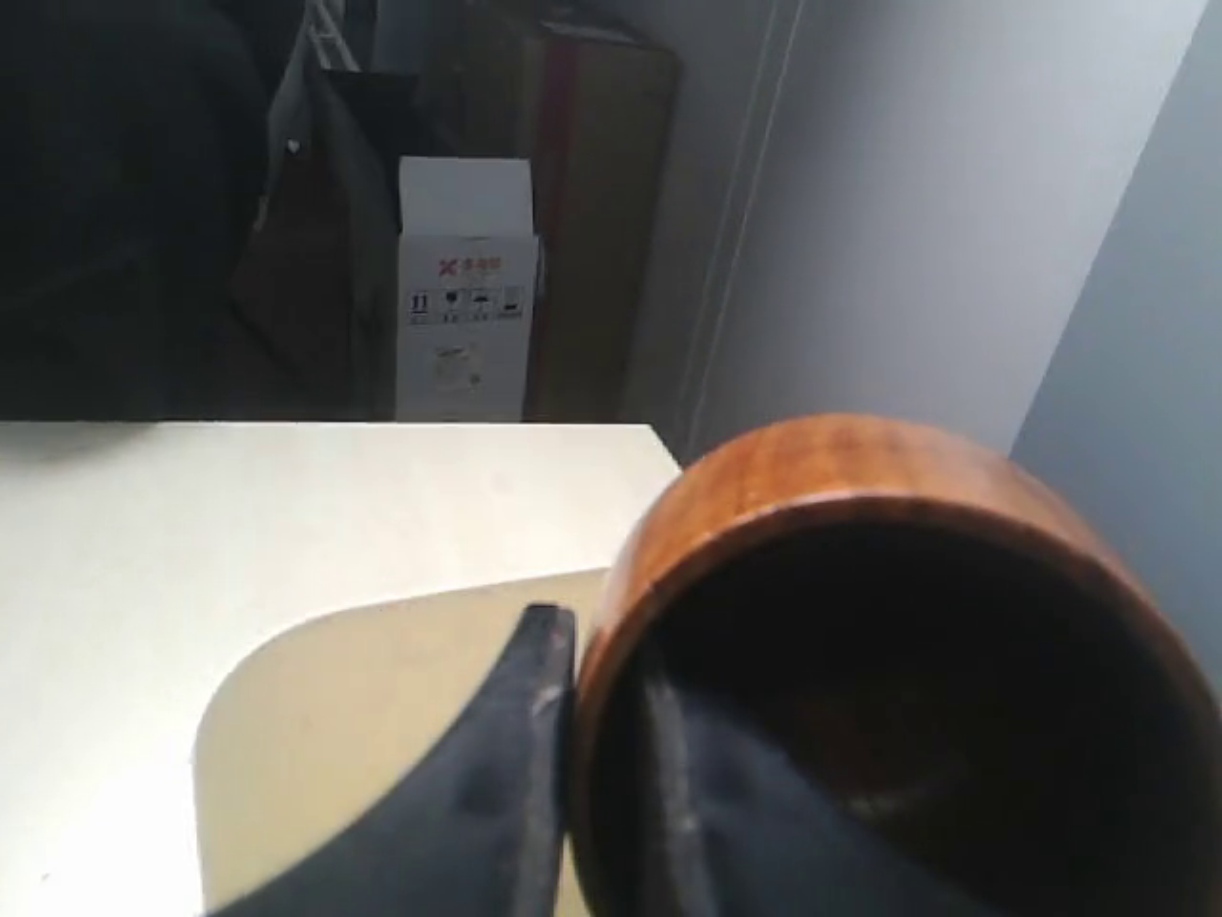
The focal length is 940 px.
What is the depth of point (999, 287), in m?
0.91
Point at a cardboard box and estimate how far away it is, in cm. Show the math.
Position in the image: (468, 247)
Edge pixels: (399, 288), (532, 291)
Size in pixels = √((532 - 399)² + (291 - 288)²) = 133 px
True size ≈ 20.5 cm
Depth = focal length × true size / size in pixels = 940 × 20.5 / 133 = 144.9 cm
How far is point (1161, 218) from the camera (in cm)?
74.2
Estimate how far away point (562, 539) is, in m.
0.59
